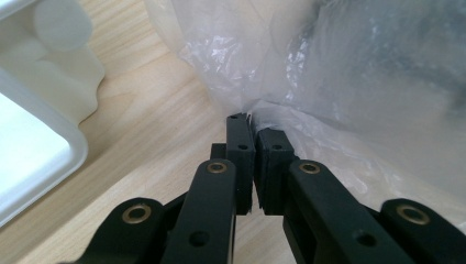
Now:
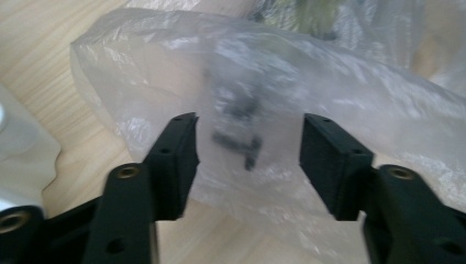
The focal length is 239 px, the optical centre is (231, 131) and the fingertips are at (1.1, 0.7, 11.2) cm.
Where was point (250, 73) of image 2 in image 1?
out of view
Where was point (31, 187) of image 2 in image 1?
[70, 114]
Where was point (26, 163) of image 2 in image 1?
[68, 76]
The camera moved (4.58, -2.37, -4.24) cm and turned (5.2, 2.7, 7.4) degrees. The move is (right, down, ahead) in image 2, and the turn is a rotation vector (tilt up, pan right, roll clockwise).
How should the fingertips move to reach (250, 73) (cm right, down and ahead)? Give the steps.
In image 1: out of view, so can't triangulate
Estimated depth ≈ 15.3 cm
Right of the camera = (x - centre x) * depth / focal length = (250 - 231) * 15.3 / 239 = 1.2 cm
Down from the camera = (y - centre y) * depth / focal length = (73 - 131) * 15.3 / 239 = -3.7 cm
From the fingertips = (right, down, depth) - fingertips = (1.2, -3.7, 15.3) - (1.1, 0.7, 11.2) = (0.1, -4.4, 4.1) cm
Between the fingers? no
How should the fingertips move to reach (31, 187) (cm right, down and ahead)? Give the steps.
In image 1: (70, 114)
Lens distortion: small
Without the rotation = (70, 114) rotated by (-5.2, -2.7, -7.4) degrees = (53, 158)
Parallax in y = 158 - 187 = -29 px
Pixels from centre = 158 - 131 = 27 px
Depth = (focal length * move down - pixels from centre * move ahead) / parallax = (239 * (-2.37) - 27 * (-4.24)) / (-29) = (-566.43 - (-114.48)) / (-29) = -451.95 / (-29) = 15.6 cm
Right of the camera ≈ -13.3 cm
Down from the camera ≈ 3.7 cm
From the fingertips = (right, down, depth) - fingertips = (-13.3, 3.7, 15.6) - (1.1, 0.7, 11.2) = (-14.4, 3.0, 4.4) cm
Between the fingers? no
